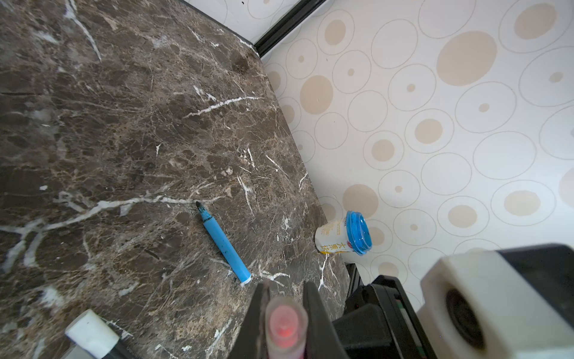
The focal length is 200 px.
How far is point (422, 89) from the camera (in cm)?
50.1
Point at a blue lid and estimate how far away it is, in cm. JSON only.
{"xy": [359, 233], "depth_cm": 43.5}
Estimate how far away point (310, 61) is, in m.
0.603
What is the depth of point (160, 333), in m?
0.186
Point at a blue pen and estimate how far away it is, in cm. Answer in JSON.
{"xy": [223, 244], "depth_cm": 26.0}
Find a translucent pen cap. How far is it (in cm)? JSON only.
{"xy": [285, 323], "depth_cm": 6.8}
